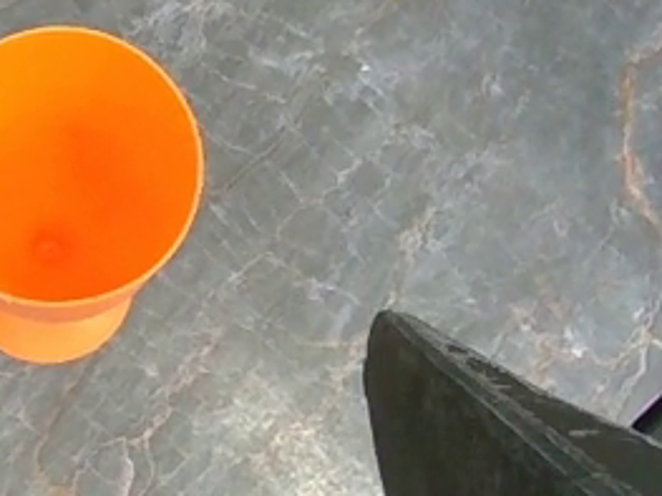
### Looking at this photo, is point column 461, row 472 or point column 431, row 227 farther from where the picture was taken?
That's point column 431, row 227.

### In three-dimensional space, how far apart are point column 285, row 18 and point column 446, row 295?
About 5.7 in.

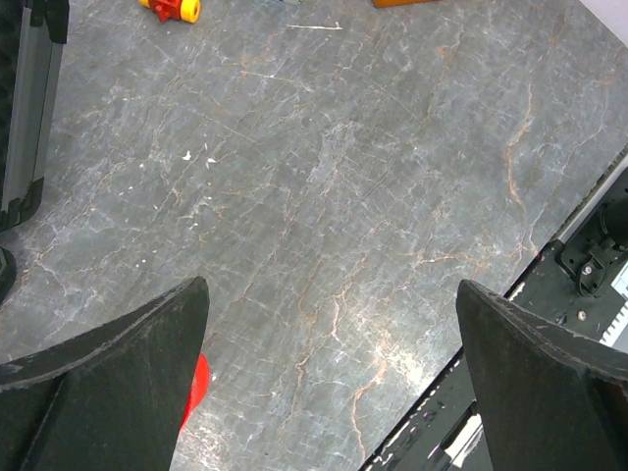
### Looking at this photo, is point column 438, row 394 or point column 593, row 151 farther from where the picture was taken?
That's point column 593, row 151.

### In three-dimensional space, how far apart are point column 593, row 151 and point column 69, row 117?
About 25.0 in.

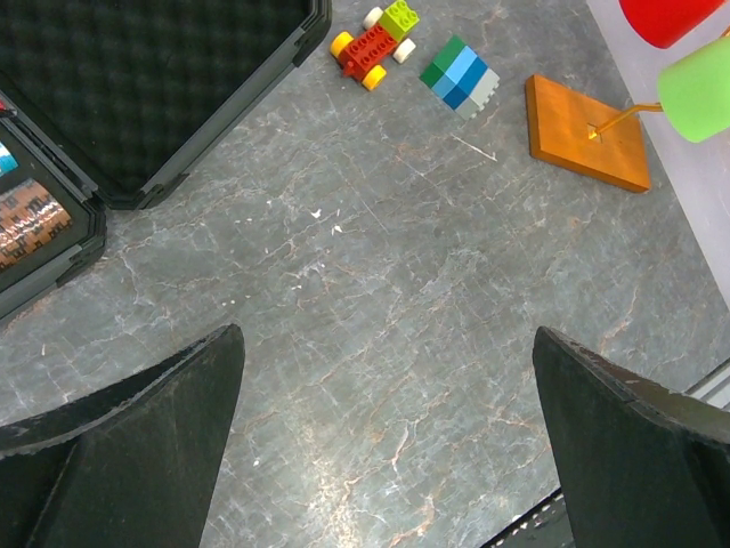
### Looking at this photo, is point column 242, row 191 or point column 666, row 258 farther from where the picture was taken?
That's point column 666, row 258.

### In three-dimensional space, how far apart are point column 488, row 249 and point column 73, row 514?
About 20.5 in.

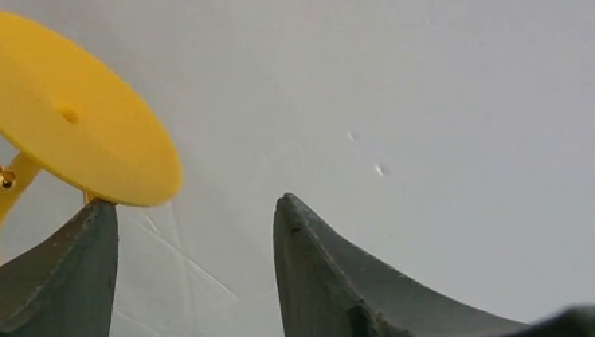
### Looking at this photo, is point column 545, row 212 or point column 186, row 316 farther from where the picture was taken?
That's point column 186, row 316.

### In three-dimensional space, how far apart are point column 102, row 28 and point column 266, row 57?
About 3.2 in.

